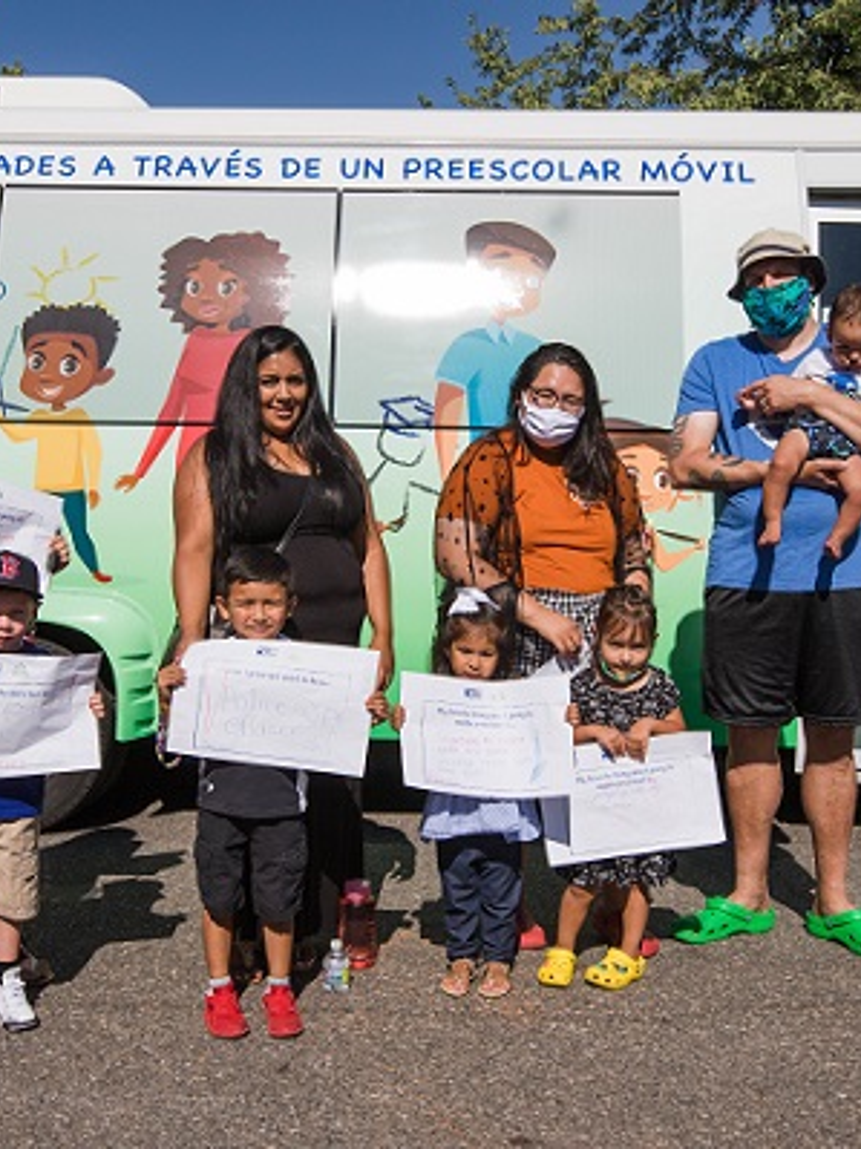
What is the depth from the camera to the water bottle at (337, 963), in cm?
379.7
